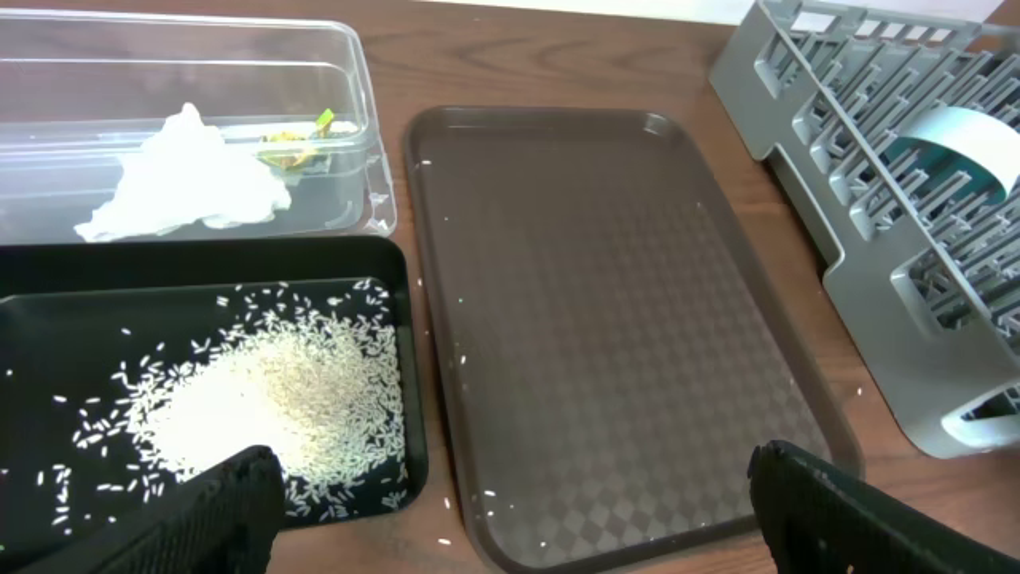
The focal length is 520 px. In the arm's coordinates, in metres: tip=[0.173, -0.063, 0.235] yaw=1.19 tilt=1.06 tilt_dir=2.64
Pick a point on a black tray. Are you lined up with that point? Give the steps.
Black tray: at (628, 365)
Where the gripper would land, going straight down: below the picture
Gap right in the picture ≈ 0.143 m
Gap up in the picture ≈ 0.147 m
Picture right, in the arm's axes = (cos(yaw), sin(yaw)) = (cos(1.19), sin(1.19)) = (0.372, 0.928)
Picture up, in the arm's axes = (-sin(yaw), cos(yaw)) = (-0.928, 0.372)
Move = gap right × picture right + gap up × picture up = 0.143 × (0.372, 0.928) + 0.147 × (-0.928, 0.372) = (-0.083, 0.187) m
Goal = tip + move = (0.173, -0.063) + (-0.083, 0.187) = (0.090, 0.124) m
Length of the move = √((-0.083)² + 0.187²) = 0.205 m
Lined up (within 0.02 m)? 0.205 ≥ 0.02, so no
